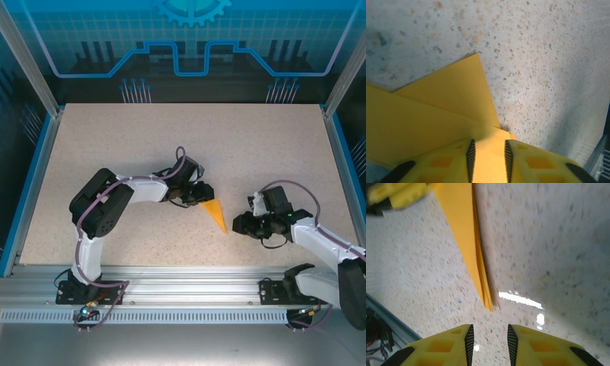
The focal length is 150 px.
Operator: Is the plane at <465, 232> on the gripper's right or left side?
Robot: Left
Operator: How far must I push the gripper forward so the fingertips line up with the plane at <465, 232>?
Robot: ~7.2 cm
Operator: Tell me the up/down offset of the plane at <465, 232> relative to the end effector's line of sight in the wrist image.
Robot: Up: 4.7 cm
